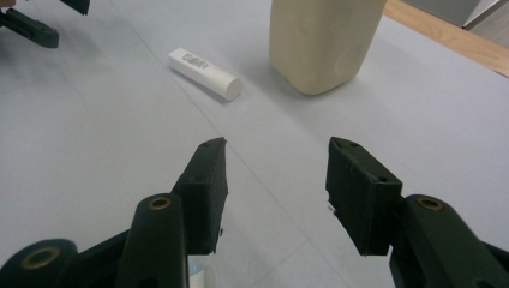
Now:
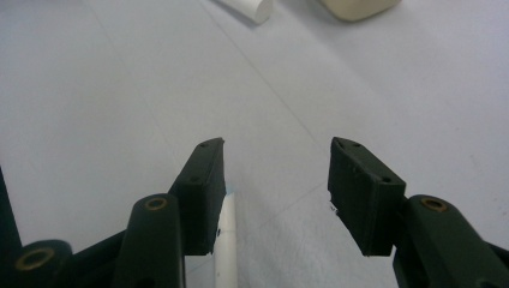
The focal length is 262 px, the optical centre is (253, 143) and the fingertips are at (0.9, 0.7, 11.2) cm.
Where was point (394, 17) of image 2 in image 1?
[351, 90]
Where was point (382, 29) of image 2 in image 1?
[341, 100]
